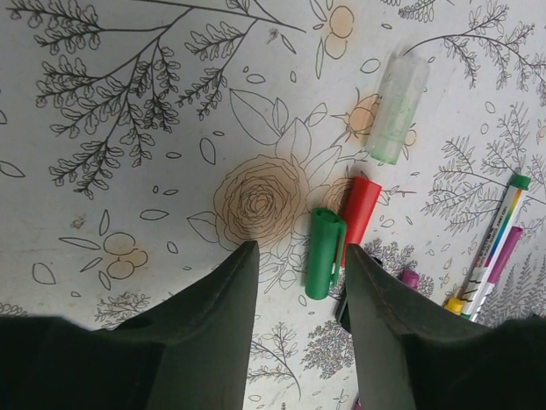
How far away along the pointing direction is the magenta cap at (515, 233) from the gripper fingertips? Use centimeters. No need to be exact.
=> 6 centimeters.
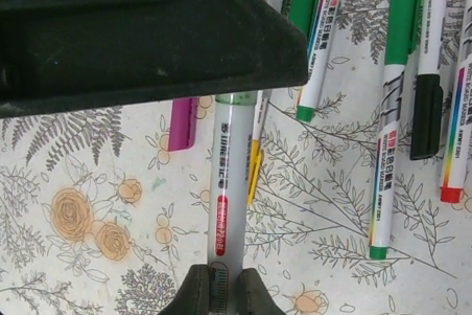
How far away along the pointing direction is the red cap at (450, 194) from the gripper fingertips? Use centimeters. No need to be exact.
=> 7 centimeters.
